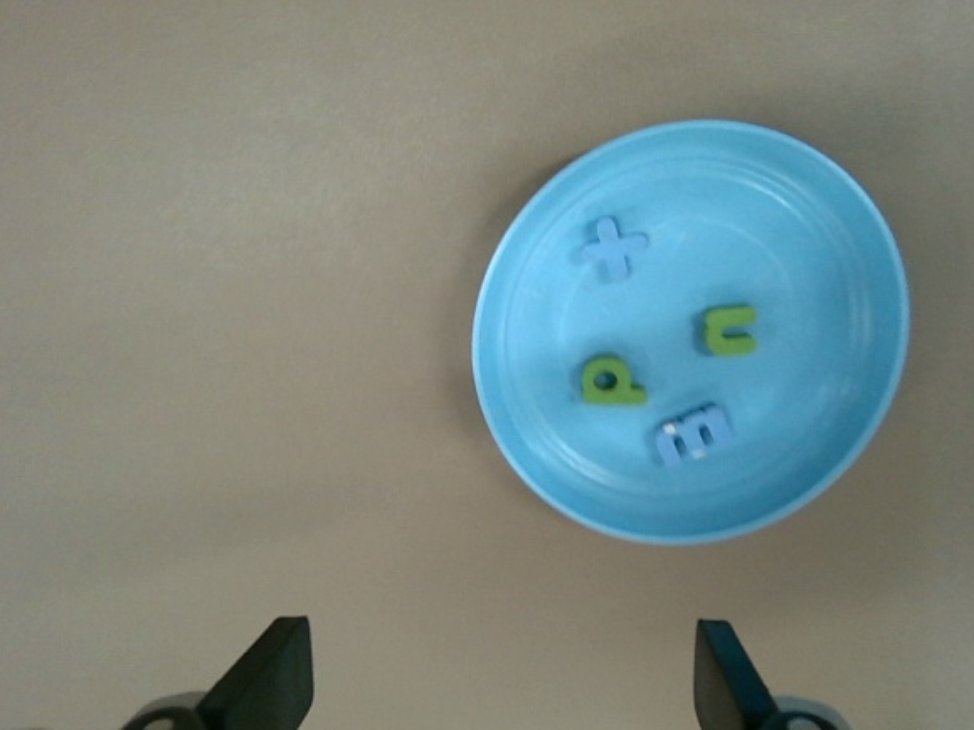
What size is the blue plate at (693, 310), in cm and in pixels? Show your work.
True size ≈ 19.7 cm
Opposite edges: (475, 332), (907, 332)
Apparent size = 907 - 475 = 432 px
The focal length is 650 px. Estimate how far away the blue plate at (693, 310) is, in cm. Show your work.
Depth = focal length * true size / apparent size = 650 * 19.7 / 432 = 29.6 cm
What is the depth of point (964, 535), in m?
0.366
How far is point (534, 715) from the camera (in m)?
0.409
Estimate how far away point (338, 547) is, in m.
0.364
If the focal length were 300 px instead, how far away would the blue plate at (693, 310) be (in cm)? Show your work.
Depth = focal length * true size / apparent size = 300 * 19.7 / 432 = 13.7 cm
